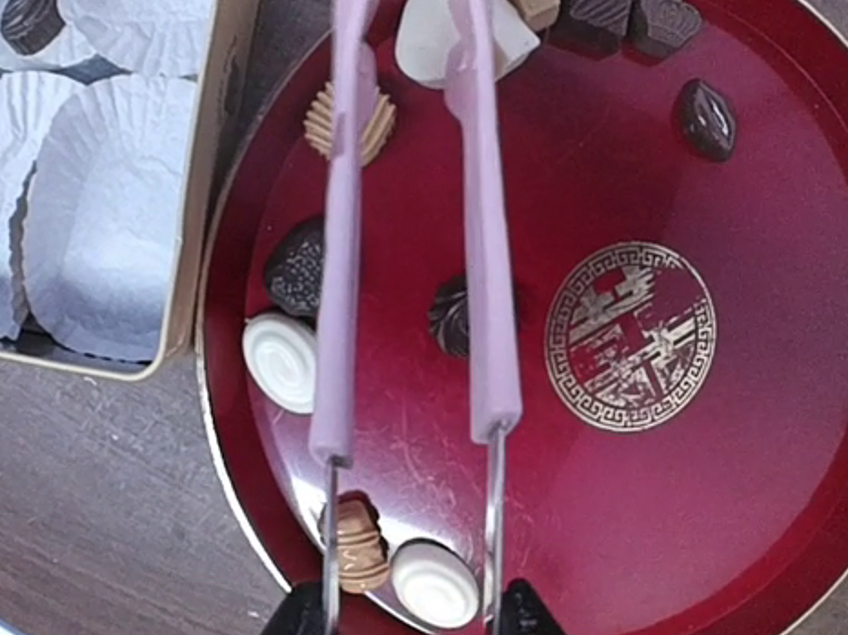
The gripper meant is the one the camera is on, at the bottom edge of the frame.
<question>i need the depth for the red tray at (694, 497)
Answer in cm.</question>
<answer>22.0 centimetres or so.</answer>
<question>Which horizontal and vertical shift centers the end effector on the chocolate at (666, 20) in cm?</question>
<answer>I'd say 9.4 centimetres right and 9.3 centimetres up.</answer>
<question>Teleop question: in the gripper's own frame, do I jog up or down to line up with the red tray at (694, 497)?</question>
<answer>You'd move down.</answer>
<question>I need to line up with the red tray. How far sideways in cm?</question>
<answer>Estimate: 11.6 centimetres right.</answer>
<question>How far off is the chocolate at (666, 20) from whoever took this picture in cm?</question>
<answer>About 19.8 centimetres from the camera.</answer>
